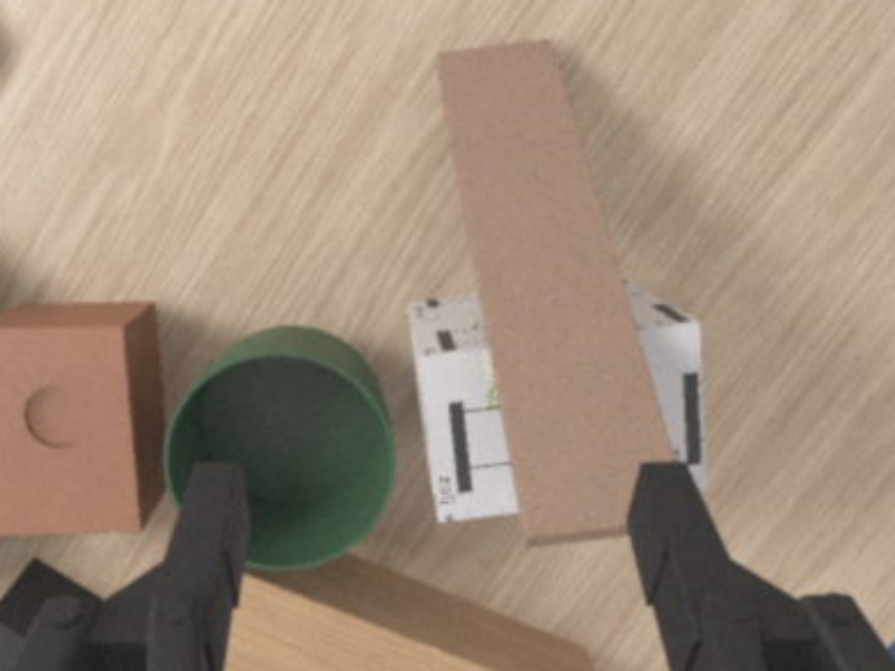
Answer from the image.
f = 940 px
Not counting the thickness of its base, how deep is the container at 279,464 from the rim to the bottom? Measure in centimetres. 6
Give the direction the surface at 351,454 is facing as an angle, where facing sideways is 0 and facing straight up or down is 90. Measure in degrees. 90
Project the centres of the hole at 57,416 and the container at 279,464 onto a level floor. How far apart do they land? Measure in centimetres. 9
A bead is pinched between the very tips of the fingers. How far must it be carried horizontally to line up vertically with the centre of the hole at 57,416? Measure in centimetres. 14
